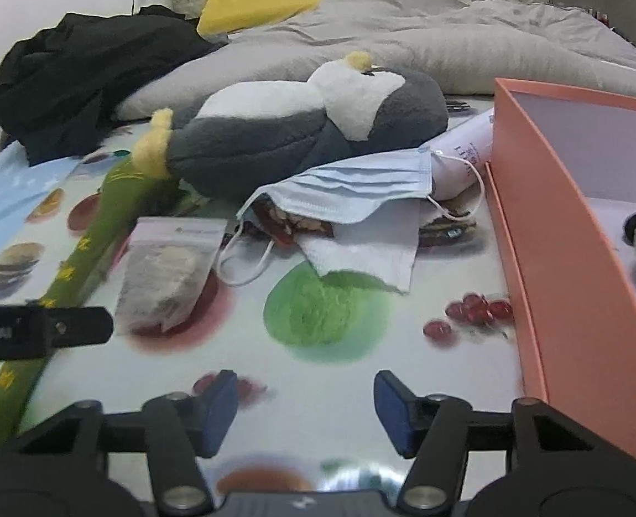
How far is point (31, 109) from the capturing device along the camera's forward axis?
60.1 centimetres

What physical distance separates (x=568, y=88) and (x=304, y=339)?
32.4cm

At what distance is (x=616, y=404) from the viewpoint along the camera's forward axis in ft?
0.353

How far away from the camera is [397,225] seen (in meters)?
0.354

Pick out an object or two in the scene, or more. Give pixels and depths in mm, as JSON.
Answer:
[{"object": "open salmon box", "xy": [554, 227], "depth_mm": 190}, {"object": "blue face mask", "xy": [349, 188], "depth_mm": 346}]

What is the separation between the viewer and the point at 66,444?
0.070 metres

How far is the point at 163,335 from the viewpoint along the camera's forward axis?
28.6 centimetres

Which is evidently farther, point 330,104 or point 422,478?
point 330,104

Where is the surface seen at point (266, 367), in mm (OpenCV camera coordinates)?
(-32, 69, 254)

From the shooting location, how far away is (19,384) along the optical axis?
9.10 inches

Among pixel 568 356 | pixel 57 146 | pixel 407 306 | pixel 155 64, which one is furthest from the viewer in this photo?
pixel 155 64

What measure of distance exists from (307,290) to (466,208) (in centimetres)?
18.0

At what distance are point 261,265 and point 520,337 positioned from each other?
0.203 meters

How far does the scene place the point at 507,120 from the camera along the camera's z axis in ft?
0.960

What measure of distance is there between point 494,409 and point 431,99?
0.302 meters

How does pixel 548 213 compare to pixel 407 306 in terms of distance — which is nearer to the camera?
pixel 548 213

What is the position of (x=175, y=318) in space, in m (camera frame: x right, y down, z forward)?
(-0.104, 0.043, 0.284)

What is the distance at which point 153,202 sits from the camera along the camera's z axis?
0.405 meters
